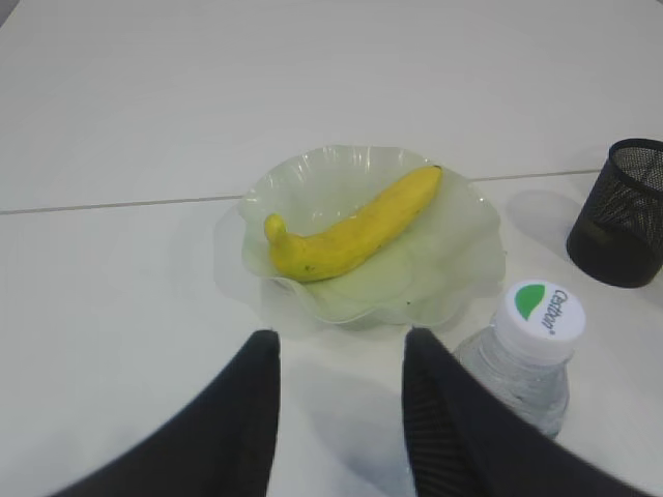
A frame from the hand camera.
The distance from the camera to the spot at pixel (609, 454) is 34.4 centimetres.
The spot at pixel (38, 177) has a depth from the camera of 52.5 centimetres.
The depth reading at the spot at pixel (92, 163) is 54.8 centimetres.
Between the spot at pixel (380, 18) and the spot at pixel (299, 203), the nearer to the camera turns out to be the spot at pixel (299, 203).
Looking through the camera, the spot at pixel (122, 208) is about 49.8 centimetres away.
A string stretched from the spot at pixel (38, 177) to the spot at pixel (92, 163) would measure 5.3 centimetres.
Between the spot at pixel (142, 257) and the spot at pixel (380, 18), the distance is 63.9 centimetres.
